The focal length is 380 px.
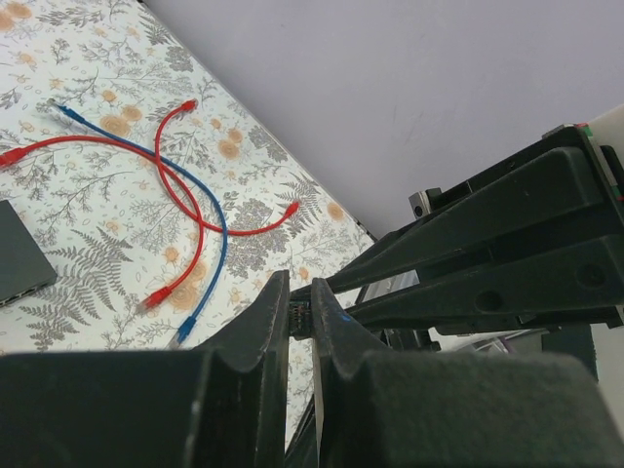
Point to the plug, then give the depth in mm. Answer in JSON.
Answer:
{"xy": [300, 318], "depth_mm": 163}

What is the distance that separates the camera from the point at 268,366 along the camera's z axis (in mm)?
71

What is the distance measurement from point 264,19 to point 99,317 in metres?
0.551

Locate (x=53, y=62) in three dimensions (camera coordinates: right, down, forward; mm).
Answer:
(-356, -248, 536)

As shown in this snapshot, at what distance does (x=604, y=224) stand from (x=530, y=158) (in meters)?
0.035

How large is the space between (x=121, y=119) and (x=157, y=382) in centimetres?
61.8

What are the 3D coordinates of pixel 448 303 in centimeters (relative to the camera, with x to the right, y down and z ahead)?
(5.6, 2.6, 14.8)

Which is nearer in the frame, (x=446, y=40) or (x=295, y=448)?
(x=295, y=448)

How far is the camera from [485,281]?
0.142 metres

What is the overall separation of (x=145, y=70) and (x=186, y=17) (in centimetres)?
17.4

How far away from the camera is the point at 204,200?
0.586m

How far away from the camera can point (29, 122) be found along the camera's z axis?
0.479m

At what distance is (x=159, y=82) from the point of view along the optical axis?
63.8 centimetres

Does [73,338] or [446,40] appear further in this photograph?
[446,40]

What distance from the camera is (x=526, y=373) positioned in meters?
0.033

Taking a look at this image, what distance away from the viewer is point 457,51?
1.867 ft

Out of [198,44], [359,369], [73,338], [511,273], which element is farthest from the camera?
[198,44]

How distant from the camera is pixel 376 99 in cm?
66.4
